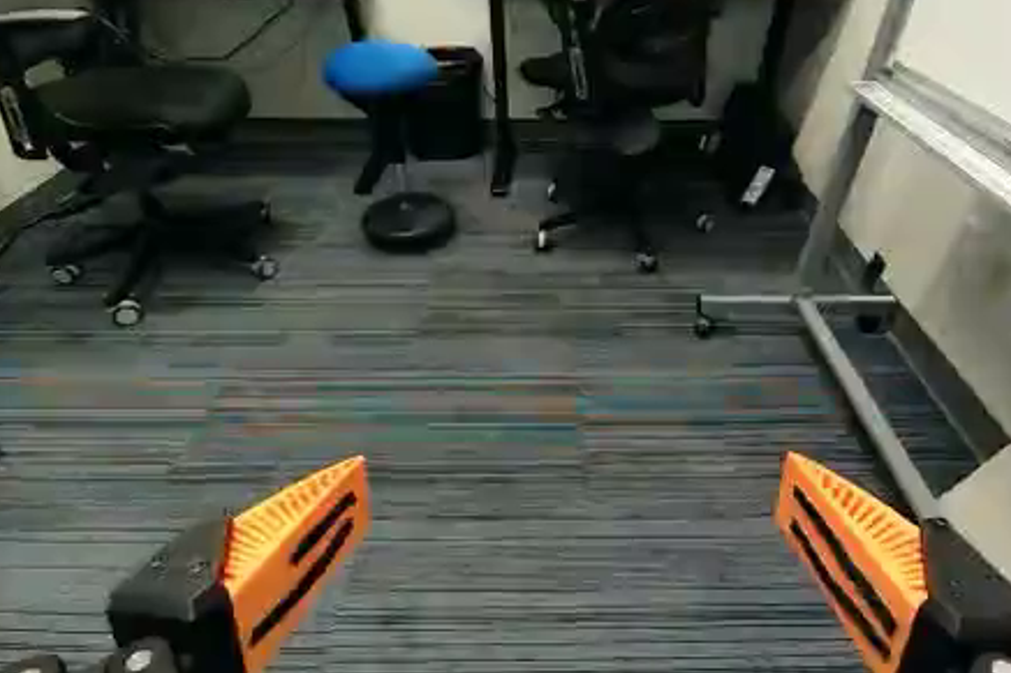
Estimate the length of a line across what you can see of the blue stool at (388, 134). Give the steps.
Physical span ≈ 61.5 cm
Edge pixels: (378, 41), (401, 250)
Apparent span = √((401 − 378)² + (250 − 41)²) = 210 px
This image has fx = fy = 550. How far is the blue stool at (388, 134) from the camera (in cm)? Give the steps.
Depth = focal length × physical span ÷ apparent span = 550 × 61.5 ÷ 210 = 161.1 cm
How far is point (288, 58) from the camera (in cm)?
241.3
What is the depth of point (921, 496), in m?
1.059
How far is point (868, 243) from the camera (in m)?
1.708
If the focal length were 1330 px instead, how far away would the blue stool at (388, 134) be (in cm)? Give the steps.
Depth = focal length × physical span ÷ apparent span = 1330 × 61.5 ÷ 210 = 389.5 cm
